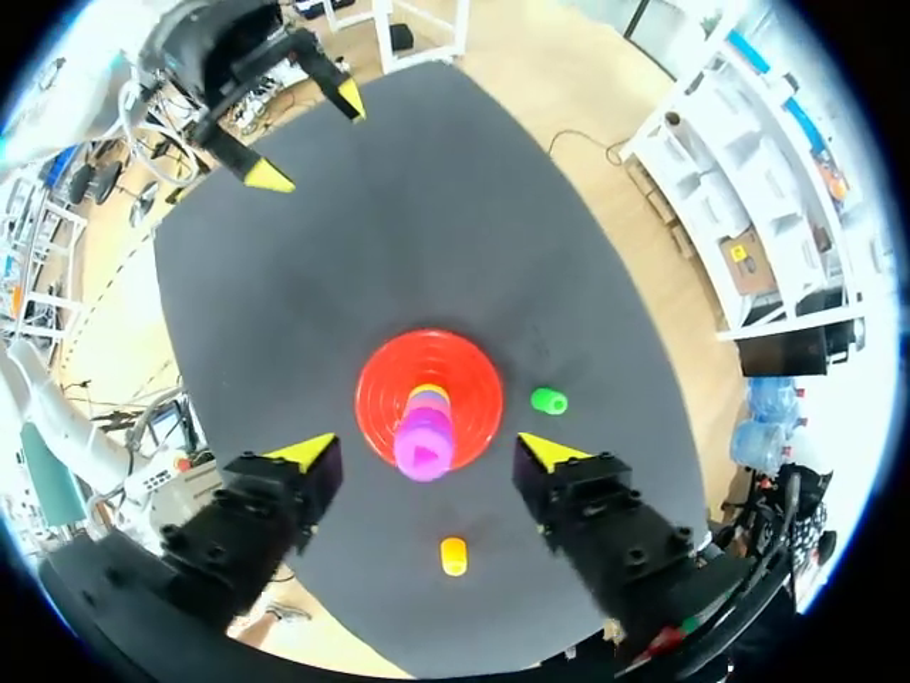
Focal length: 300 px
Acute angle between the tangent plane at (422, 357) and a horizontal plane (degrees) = 4
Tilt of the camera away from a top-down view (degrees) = 5
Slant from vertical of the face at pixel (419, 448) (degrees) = 87
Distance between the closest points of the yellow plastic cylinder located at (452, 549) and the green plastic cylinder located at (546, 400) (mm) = 199
